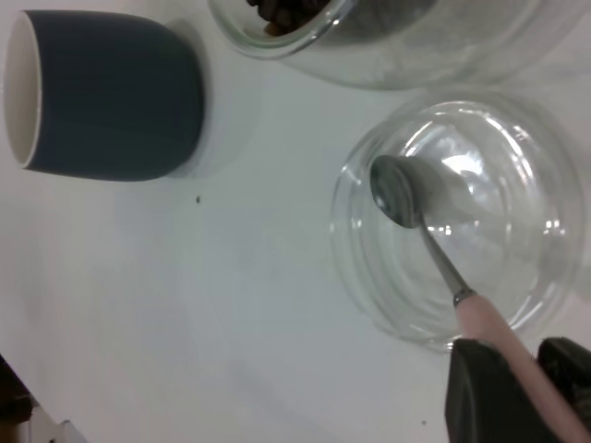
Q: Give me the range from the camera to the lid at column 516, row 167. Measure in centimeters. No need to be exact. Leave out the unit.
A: 18
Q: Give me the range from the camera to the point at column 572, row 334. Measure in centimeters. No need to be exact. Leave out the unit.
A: 17
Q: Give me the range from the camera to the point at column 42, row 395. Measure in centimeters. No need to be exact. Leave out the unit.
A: 62
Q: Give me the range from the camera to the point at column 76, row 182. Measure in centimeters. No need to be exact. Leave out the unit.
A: 49
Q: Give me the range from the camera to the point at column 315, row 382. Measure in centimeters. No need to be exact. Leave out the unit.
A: 27
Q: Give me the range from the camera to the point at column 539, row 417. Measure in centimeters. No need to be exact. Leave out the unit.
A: 9
